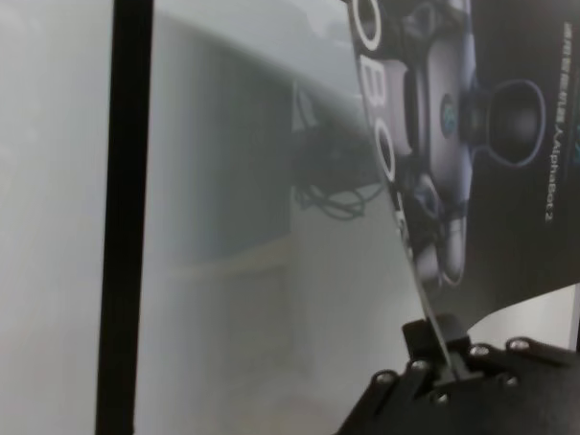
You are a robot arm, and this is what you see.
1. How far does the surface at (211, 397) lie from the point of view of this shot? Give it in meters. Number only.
0.237
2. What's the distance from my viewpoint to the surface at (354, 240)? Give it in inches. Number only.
12.3
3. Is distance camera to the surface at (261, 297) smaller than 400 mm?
yes
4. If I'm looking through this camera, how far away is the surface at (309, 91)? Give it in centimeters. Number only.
26.8
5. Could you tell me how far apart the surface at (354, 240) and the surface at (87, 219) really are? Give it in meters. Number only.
0.160
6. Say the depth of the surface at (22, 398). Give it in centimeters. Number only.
17.7
